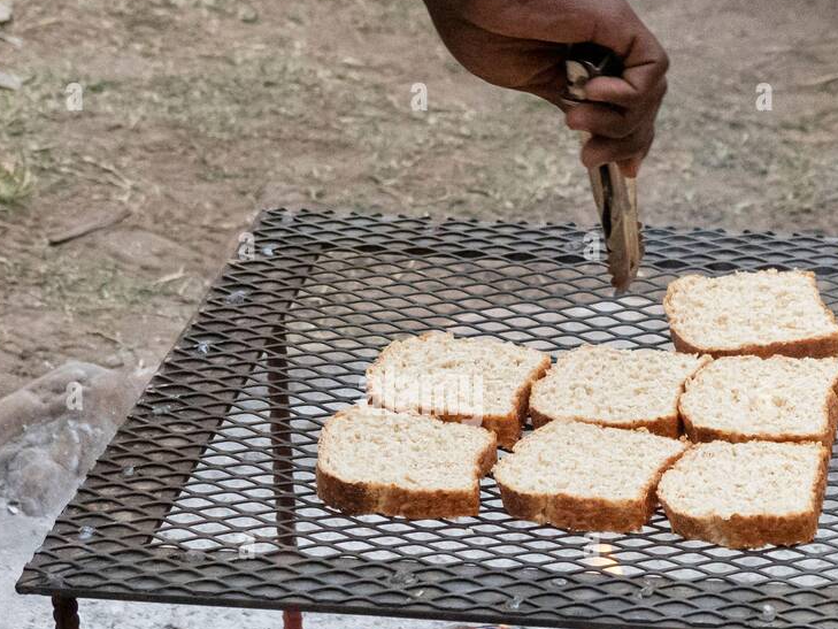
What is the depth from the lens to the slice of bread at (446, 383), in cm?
325.0
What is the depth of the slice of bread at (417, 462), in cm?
295.7
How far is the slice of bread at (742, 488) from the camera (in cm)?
285.7
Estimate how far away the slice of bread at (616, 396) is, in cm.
323.8
